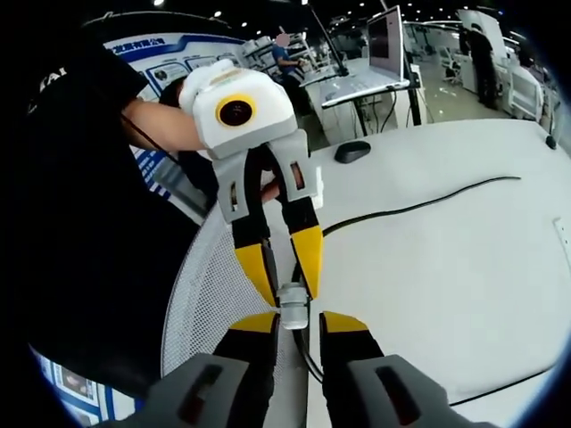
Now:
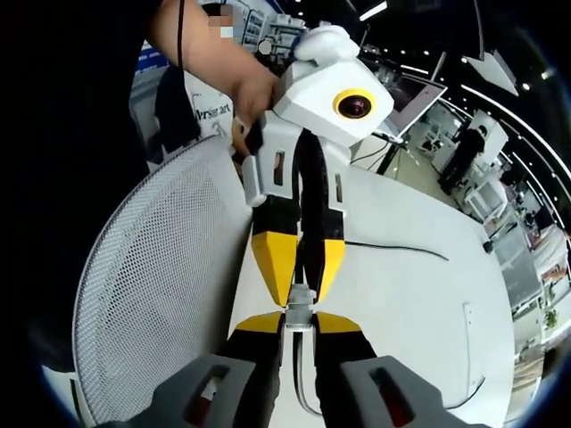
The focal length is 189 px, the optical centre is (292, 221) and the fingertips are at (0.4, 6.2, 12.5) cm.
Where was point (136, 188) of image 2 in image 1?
[189, 248]
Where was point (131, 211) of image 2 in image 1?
[191, 266]
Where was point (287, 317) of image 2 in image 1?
[282, 316]
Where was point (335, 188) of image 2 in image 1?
[293, 178]
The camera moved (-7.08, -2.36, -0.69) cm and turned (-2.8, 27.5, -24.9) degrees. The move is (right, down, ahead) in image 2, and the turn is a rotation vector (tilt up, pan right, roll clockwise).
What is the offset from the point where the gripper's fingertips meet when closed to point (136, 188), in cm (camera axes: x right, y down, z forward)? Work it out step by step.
In image 1: (189, 248)
Lens distortion: too large to triangulate
Depth: about 15.0 cm
Right of the camera: about -16.8 cm
Down from the camera: about -3.6 cm
From the fingertips = (right, down, depth) - fingertips = (-16.8, -3.6, 15.0) - (0.4, 6.2, 12.5) = (-17.2, -9.8, 2.5) cm
Between the fingers? no
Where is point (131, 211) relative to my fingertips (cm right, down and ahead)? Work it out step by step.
In image 1: (191, 266)
Lens distortion: too large to triangulate
Depth: about 14.2 cm
Right of the camera: about -16.6 cm
Down from the camera: about -1.0 cm
From the fingertips = (right, down, depth) - fingertips = (-16.6, -1.0, 14.2) - (0.4, 6.2, 12.5) = (-17.0, -7.2, 1.7) cm
Between the fingers? no
